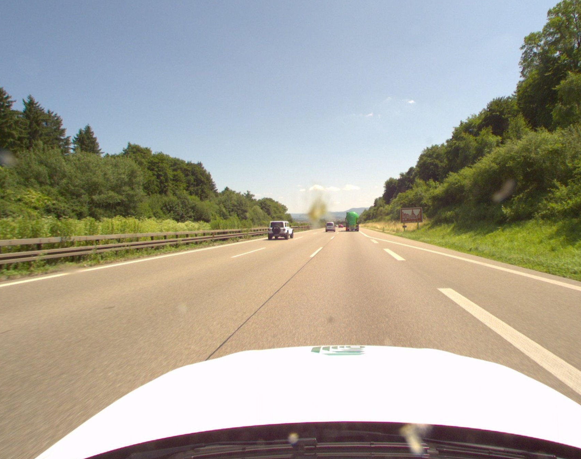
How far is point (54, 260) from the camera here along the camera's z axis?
13.8m

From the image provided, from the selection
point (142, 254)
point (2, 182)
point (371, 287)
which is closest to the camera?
point (371, 287)

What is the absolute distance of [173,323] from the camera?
5.60 meters

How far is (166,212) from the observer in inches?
3178

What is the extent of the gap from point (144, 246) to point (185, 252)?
8.43ft

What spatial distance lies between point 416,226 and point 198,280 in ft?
135

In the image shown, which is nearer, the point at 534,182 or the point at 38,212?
the point at 534,182

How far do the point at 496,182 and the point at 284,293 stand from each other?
27.5 metres

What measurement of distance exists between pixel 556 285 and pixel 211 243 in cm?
2176

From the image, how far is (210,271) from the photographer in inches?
454

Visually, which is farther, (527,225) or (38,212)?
(38,212)

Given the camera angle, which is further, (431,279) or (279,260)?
(279,260)

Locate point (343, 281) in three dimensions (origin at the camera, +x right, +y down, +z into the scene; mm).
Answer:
(1449, 1337, 8698)

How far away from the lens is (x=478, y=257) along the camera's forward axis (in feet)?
42.9

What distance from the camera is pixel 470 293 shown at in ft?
21.8

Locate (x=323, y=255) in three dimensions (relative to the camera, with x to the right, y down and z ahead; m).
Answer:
(1.70, 1.24, 16.25)

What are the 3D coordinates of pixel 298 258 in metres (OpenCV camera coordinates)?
(0.47, 1.28, 15.13)

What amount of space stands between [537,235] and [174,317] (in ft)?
58.2

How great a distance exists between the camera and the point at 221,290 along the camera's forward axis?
26.8 ft

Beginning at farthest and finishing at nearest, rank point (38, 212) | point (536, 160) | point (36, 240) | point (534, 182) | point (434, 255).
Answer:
point (38, 212) > point (534, 182) > point (536, 160) > point (434, 255) > point (36, 240)

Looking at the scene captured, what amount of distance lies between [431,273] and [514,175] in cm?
2110

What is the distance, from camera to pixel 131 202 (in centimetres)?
6398

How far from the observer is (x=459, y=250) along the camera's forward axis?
678 inches
